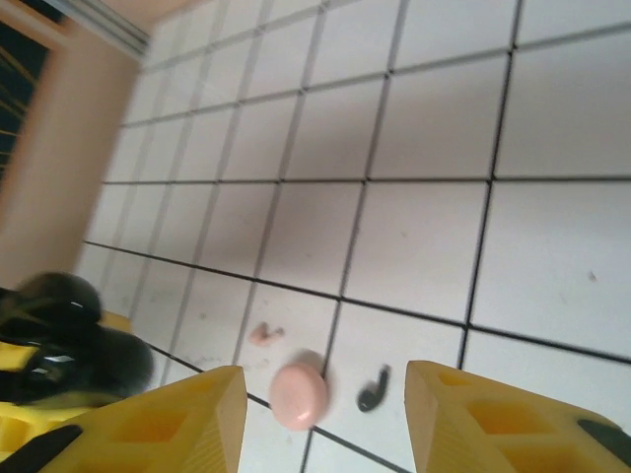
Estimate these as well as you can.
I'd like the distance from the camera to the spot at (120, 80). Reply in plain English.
From the viewpoint of this photo, the spot at (120, 80) is 28.3 in away.
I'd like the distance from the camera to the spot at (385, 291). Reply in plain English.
From the viewpoint of this photo, the spot at (385, 291) is 11.4 in away.
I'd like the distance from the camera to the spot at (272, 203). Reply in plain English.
From the viewpoint of this photo, the spot at (272, 203) is 15.2 in away.
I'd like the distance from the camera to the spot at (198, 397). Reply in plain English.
From the viewpoint of this photo, the spot at (198, 397) is 2.9 in away.
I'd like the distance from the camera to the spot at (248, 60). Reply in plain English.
From the viewpoint of this photo, the spot at (248, 60) is 18.7 in away.
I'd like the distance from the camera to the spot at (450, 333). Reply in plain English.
From the viewpoint of this photo, the spot at (450, 333) is 10.1 in away.
